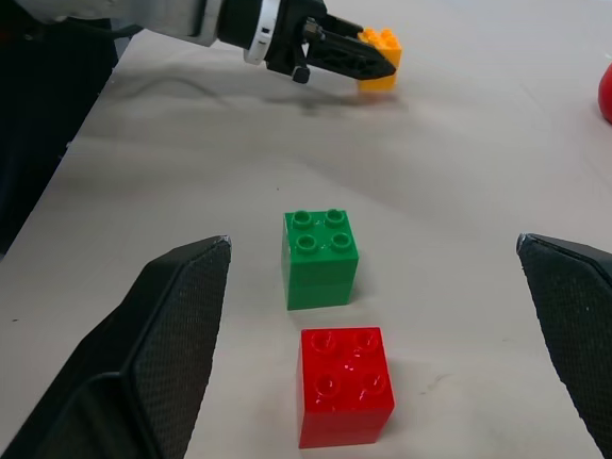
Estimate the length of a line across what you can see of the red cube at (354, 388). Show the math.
True size ≈ 3.2 cm
Edge pixels: (302, 388), (391, 388)
Apparent size = 391 - 302 = 89 px
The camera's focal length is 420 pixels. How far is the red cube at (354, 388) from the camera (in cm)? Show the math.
Depth = focal length × true size / apparent size = 420 × 3.2 / 89 = 15.1 cm
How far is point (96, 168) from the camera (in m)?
0.257
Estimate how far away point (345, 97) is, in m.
0.348
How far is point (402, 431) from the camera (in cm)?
17.2
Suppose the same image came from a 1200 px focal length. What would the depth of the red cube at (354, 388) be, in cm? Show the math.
Depth = focal length × true size / apparent size = 1200 × 3.2 / 89 = 43.1 cm
